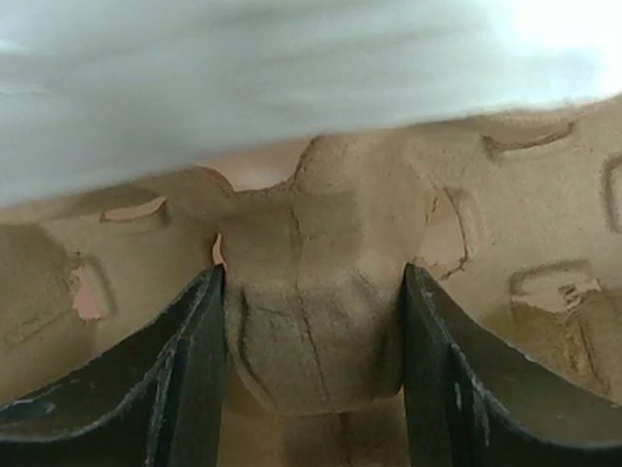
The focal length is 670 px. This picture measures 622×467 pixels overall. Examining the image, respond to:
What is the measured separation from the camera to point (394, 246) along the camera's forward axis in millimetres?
132

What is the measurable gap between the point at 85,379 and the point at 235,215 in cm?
4.9

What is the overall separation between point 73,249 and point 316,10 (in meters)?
0.085

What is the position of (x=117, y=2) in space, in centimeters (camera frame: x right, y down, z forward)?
(-3.2, -3.8, 10.9)

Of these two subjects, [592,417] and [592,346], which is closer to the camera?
[592,417]

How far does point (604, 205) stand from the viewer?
145 millimetres

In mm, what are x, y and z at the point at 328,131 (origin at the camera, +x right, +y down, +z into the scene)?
(3, -19, 119)

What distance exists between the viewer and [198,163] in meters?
0.124

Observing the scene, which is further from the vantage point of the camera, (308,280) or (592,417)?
(308,280)

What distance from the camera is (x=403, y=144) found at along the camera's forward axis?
13.7 centimetres

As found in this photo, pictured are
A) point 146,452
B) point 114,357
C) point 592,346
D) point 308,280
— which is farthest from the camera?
point 592,346

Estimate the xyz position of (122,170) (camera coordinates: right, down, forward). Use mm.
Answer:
(-35, -12, 125)

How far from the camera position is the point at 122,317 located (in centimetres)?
16.1

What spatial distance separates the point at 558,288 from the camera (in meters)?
0.152

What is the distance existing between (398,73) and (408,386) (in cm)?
5.6

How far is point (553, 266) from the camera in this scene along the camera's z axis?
5.92 inches

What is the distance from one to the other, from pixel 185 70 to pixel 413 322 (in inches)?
2.35

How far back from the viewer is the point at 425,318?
0.363 ft

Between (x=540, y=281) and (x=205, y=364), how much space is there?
8.7 centimetres

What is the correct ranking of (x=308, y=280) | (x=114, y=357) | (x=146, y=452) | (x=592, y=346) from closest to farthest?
(x=146, y=452) < (x=114, y=357) < (x=308, y=280) < (x=592, y=346)

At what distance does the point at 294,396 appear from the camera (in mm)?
135

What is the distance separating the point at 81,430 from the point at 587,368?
11.8cm

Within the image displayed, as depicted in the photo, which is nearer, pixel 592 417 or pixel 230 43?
pixel 592 417
